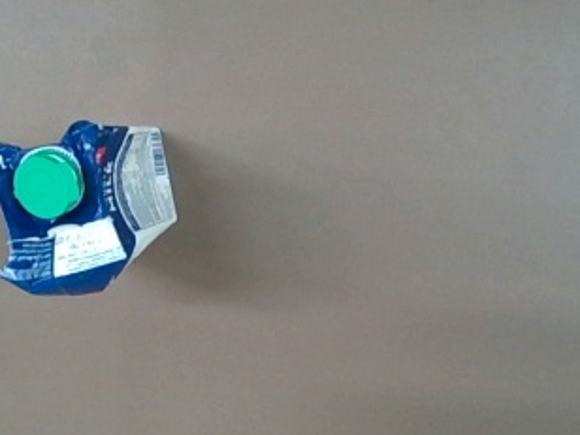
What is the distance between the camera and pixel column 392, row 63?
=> About 53.2cm.
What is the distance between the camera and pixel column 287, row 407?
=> About 55.7cm.
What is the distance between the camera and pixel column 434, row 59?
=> About 53.3cm.
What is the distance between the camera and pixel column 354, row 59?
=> About 53.1cm.
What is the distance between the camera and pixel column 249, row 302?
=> About 54.7cm.
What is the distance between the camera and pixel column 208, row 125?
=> About 53.1cm.
